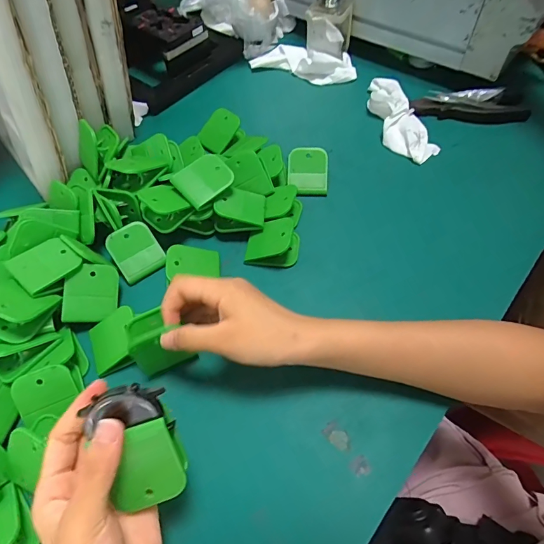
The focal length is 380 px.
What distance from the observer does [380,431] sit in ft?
1.010

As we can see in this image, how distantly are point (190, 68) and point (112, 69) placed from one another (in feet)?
0.519

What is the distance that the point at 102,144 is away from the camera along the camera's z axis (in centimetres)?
43.8

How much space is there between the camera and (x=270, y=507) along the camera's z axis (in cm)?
29.7

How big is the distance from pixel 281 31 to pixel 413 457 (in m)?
0.646

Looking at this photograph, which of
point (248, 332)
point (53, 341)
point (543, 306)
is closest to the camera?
point (248, 332)

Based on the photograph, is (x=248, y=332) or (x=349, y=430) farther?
(x=349, y=430)

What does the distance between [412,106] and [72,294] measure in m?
0.466

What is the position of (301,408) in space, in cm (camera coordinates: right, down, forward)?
(2.5, 11.7, 32.6)

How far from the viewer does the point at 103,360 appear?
0.349m

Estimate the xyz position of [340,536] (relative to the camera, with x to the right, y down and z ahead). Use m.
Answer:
(0.051, 0.195, 0.280)

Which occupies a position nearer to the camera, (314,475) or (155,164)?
(314,475)

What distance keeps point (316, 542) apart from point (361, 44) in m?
0.673

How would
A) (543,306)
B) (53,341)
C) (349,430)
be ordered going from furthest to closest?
(543,306) → (53,341) → (349,430)

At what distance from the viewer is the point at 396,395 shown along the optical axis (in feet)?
1.061

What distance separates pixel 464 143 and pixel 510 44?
117 mm

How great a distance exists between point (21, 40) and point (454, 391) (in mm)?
475

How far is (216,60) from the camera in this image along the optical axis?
0.570 meters

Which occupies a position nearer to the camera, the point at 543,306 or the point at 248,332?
the point at 248,332

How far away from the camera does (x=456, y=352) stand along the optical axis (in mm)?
286

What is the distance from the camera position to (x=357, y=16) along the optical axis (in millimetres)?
587

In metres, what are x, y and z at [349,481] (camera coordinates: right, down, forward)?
(0.060, 0.163, 0.296)

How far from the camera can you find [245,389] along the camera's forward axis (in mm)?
335
